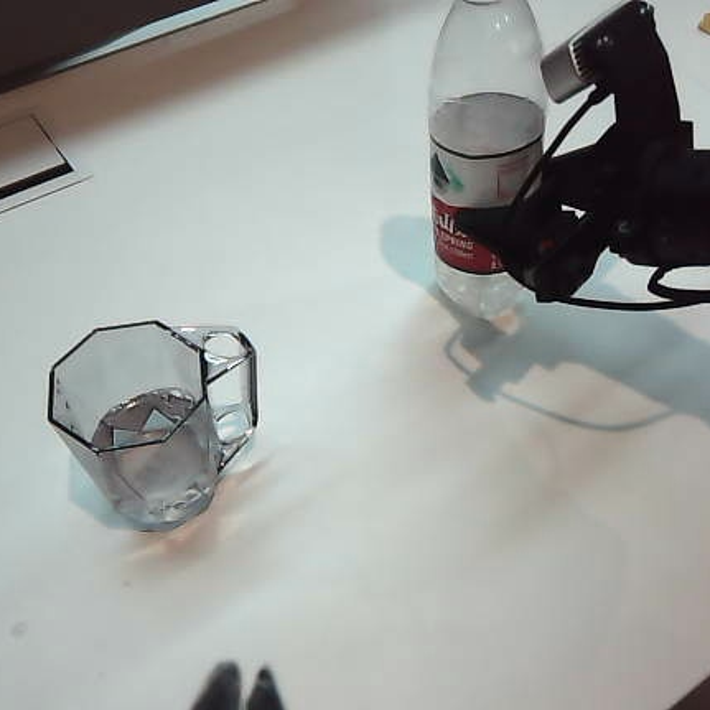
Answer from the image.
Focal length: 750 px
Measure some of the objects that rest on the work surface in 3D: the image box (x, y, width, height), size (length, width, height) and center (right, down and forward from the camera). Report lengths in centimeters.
- clear glass mug: [48, 321, 211, 209], [16.2, 8.1, 10.4], [-9.8, 2.0, 43.2] cm

